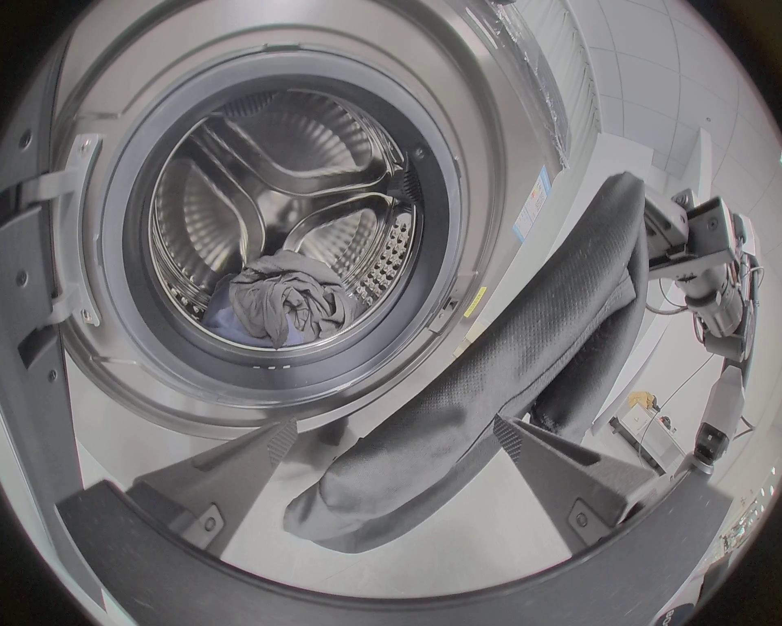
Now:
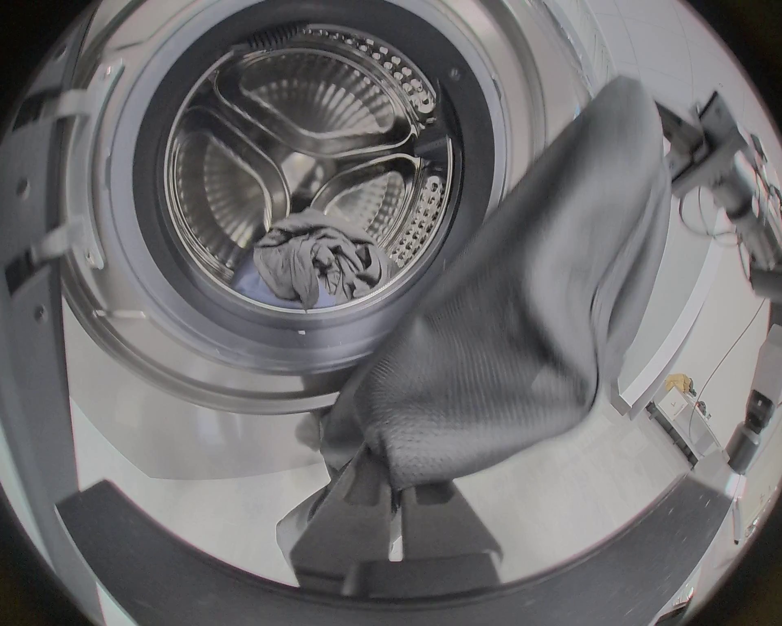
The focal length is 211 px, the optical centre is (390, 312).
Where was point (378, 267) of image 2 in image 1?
[343, 313]
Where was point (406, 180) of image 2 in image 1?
[378, 217]
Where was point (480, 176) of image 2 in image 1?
[436, 241]
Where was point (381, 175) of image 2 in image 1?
[354, 212]
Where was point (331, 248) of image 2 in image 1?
[301, 291]
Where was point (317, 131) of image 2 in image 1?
[295, 170]
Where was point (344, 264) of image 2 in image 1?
[312, 304]
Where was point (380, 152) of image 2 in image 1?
[355, 189]
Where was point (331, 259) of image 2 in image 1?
[300, 300]
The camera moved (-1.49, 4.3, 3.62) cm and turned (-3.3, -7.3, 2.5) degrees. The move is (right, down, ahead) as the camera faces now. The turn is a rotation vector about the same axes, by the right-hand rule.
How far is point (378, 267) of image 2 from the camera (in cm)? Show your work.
Match in image 1: (343, 313)
Lens distortion: small
Without the rotation = (343, 313) rotated by (3.3, 7.3, -2.5) degrees = (370, 302)
Parallax in y = 302 - 267 = 35 px
Pixels from centre = 302 - 312 = -10 px
Depth = (focal length * move down - pixels from centre * move ahead) / parallax = (211 * 4.3 - (-10) * 3.62) / 35 = (907.3 - (-36.2)) / 35 = 943.5 / 35 = 27.0 cm
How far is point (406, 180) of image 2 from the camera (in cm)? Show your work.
Match in image 1: (378, 217)
Lens distortion: too large to triangulate
Estimated depth: about 44.0 cm
